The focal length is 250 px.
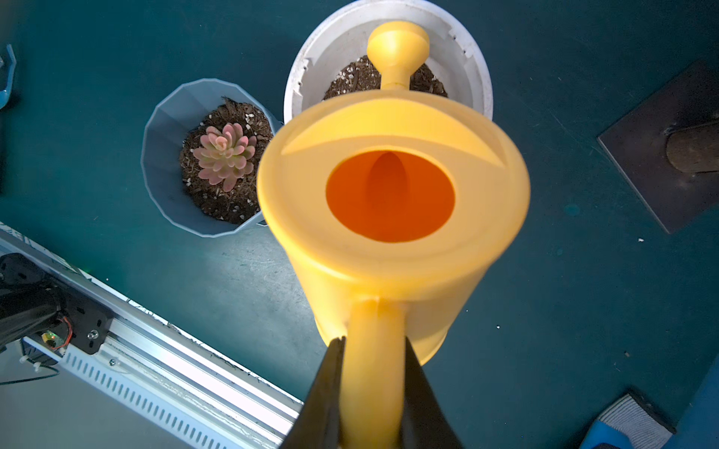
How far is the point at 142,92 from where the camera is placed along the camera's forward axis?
0.38 m

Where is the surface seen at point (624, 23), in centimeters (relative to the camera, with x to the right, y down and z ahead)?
(33.9, -22.3, 31.9)

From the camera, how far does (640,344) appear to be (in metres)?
0.34

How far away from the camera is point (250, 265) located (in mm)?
375

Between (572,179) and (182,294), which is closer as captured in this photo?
(572,179)

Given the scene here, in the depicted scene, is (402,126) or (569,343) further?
(569,343)

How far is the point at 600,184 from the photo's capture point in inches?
13.00

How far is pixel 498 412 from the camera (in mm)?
354

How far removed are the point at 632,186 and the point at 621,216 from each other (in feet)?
0.12

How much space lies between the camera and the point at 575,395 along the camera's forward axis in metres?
0.34

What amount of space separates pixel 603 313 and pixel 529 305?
0.10 meters

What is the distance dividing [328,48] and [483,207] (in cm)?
20.2

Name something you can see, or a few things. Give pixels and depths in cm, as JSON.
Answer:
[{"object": "round rose", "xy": [397, 43], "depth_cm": 16.2}]

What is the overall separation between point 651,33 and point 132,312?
0.81 m

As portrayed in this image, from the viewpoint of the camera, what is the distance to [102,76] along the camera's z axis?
38.1 cm

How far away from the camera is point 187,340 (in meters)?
0.39

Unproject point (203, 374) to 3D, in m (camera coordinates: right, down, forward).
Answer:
(-0.239, 0.233, 0.387)
